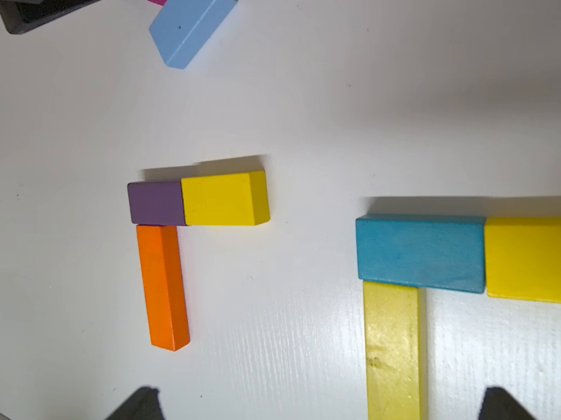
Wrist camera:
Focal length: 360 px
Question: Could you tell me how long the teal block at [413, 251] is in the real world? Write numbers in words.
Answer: six centimetres

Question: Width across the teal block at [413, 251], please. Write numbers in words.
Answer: three centimetres

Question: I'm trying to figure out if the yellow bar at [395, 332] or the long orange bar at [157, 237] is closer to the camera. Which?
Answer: the yellow bar

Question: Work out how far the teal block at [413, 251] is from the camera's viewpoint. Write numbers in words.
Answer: seventeen centimetres

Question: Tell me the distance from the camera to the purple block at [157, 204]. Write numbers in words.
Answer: twenty-five centimetres

